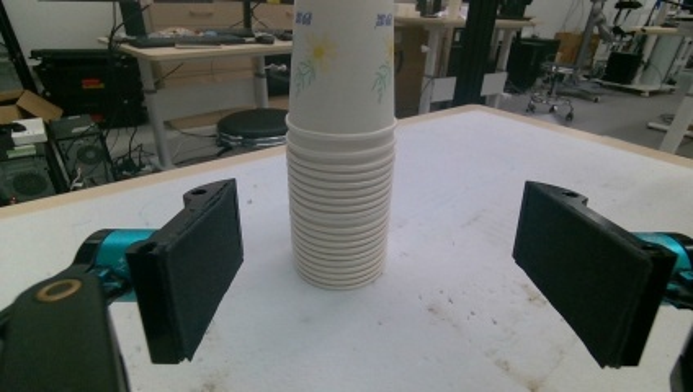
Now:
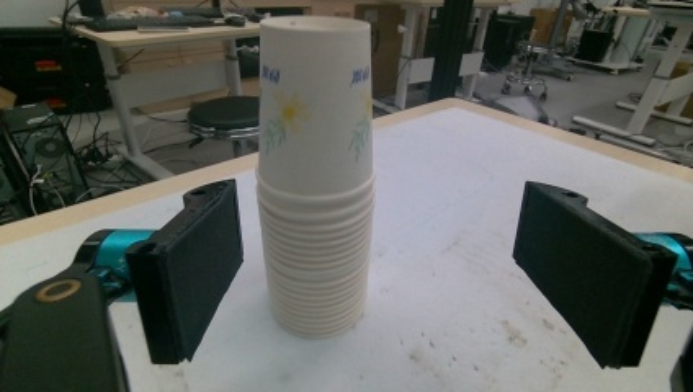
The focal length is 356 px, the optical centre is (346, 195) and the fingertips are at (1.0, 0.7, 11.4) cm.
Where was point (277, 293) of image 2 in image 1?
[300, 241]
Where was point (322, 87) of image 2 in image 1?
[350, 26]
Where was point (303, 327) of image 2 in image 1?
[324, 278]
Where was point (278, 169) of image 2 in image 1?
[307, 108]
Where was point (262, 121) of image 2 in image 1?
[293, 65]
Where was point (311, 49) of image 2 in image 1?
out of view
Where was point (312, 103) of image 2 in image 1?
[340, 43]
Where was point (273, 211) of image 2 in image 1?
[300, 153]
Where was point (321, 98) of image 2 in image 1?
[348, 37]
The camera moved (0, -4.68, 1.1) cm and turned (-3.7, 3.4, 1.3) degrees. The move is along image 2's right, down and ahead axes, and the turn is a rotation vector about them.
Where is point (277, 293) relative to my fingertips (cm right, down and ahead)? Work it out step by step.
In image 1: (300, 241)
Lens distortion: small
Without the rotation = (300, 241) rotated by (3.7, -3.4, -1.3) degrees = (279, 219)
Disparity in y = 219 - 293 = -74 px
Pixels from centre = 219 - 195 = 24 px
Depth = (focal length · move down - pixels from centre · move ahead) / disparity = (356 · (-4.68) - 24 · 1.1) / (-74) = (-1666.08 - 26.4) / (-74) = -1692.48 / (-74) = 22.9 cm
Right of the camera = (x - centre x) · depth / focal length = (277 - 346) · 22.9 / 356 = -4.4 cm
Down from the camera = (y - centre y) · depth / focal length = (293 - 195) · 22.9 / 356 = 6.3 cm
From the fingertips = (right, down, depth) - fingertips = (-4.4, 6.3, 22.9) - (1.0, 0.7, 11.4) = (-5.4, 5.6, 11.5) cm
Would closing now pinch that exact spot? no
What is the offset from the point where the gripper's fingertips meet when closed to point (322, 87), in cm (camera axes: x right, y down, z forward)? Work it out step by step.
In image 1: (350, 26)
Lens distortion: small
Without the rotation = (350, 26) rotated by (3.7, -3.4, -1.3) degrees = (324, -3)
Disparity in y = -3 - 87 = -90 px
Pixels from centre = -3 - 195 = -198 px
Depth = (focal length · move down - pixels from centre · move ahead) / disparity = (356 · (-4.68) - (-198) · 1.1) / (-90) = (-1666.08 - (-217.8)) / (-90) = -1448.28 / (-90) = 16.1 cm
Right of the camera = (x - centre x) · depth / focal length = (322 - 346) · 16.1 / 356 = -1.1 cm
Down from the camera = (y - centre y) · depth / focal length = (87 - 195) · 16.1 / 356 = -4.9 cm
From the fingertips = (right, down, depth) - fingertips = (-1.1, -4.9, 16.1) - (1.0, 0.7, 11.4) = (-2.1, -5.6, 4.7) cm
Would closing now pinch that exact spot? no
